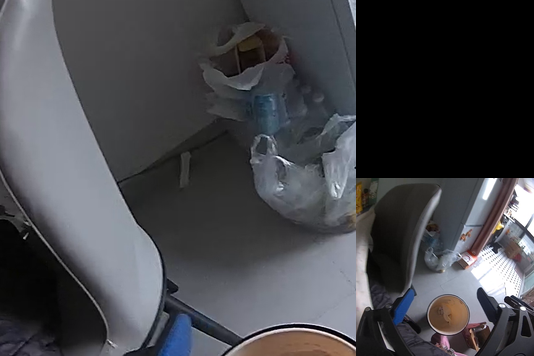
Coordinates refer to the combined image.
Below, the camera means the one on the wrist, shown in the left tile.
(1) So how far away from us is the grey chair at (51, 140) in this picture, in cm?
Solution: It's roughly 39.0 cm from the lens.
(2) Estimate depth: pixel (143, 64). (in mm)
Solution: 1165 mm, roughly.
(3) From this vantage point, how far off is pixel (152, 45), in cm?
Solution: 113.9 cm from the camera.
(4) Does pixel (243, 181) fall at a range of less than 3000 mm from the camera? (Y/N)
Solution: Y
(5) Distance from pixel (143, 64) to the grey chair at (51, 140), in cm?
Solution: They're about 83.7 cm apart.
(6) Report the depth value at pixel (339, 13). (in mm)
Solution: The camera is 693 mm from pixel (339, 13).
